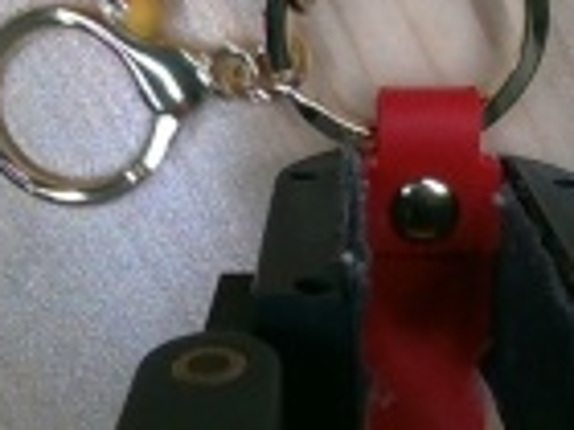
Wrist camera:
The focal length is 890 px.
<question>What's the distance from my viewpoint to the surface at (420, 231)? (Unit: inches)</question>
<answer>I'd say 3.6 in.</answer>
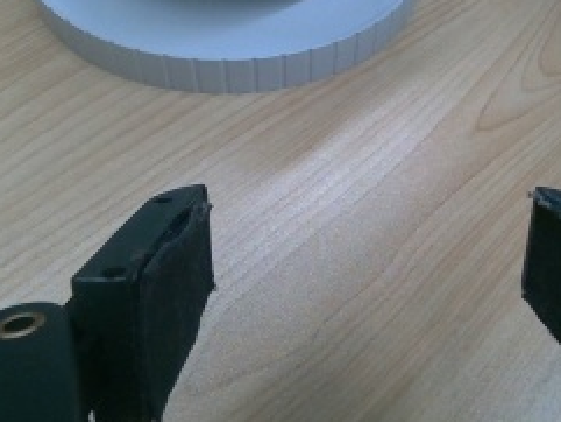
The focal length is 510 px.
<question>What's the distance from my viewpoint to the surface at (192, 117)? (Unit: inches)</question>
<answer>I'd say 7.0 in.</answer>
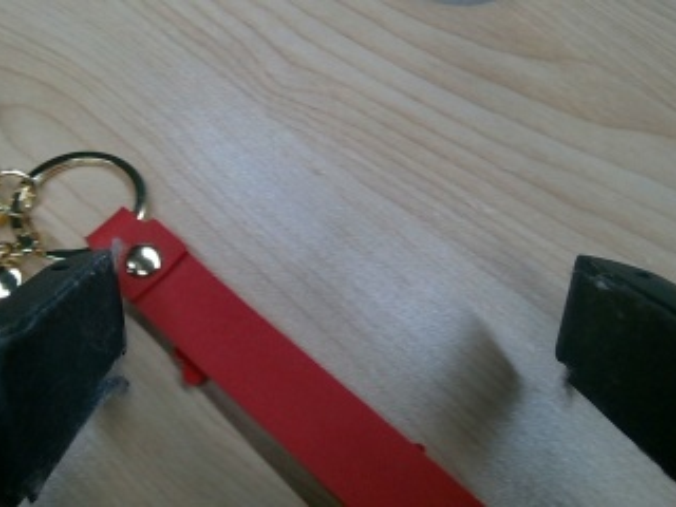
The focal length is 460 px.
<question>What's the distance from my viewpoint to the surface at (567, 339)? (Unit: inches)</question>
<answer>I'd say 3.6 in.</answer>
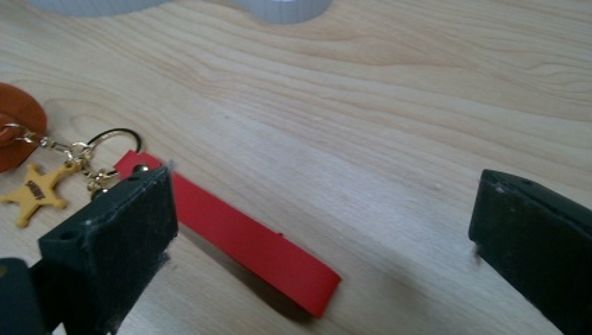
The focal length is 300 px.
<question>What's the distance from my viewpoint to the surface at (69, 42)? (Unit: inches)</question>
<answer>I'd say 7.2 in.</answer>
